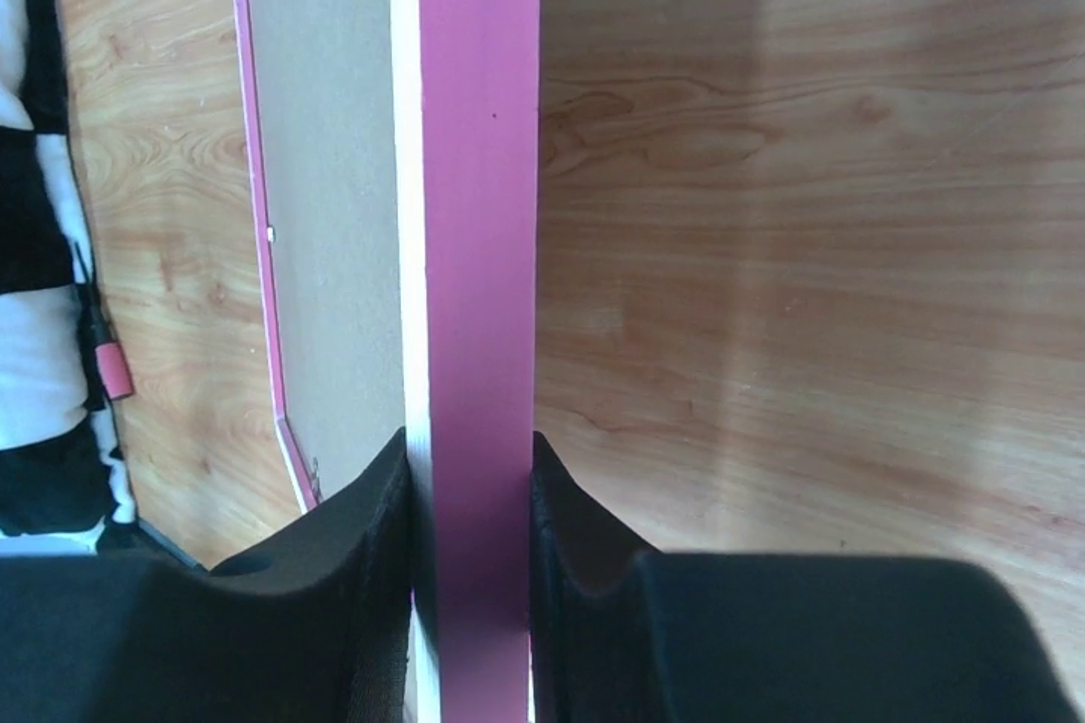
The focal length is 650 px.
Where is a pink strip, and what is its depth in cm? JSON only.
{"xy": [479, 36], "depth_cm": 9.4}
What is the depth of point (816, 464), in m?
0.22
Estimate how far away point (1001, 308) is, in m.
0.18
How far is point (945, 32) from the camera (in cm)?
17.4
